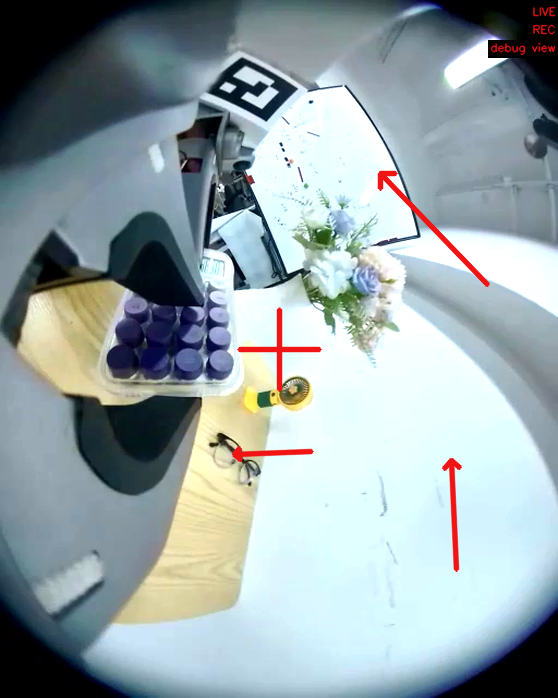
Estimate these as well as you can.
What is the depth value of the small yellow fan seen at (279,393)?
Approximately 0.348 metres.
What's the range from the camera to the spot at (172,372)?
Approximately 0.086 metres.
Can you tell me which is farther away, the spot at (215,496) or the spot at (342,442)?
The spot at (342,442).
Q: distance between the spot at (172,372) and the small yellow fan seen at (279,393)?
Approximately 0.280 metres.
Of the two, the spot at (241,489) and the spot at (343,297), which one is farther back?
The spot at (241,489).
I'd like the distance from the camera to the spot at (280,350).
Approximately 0.699 metres.
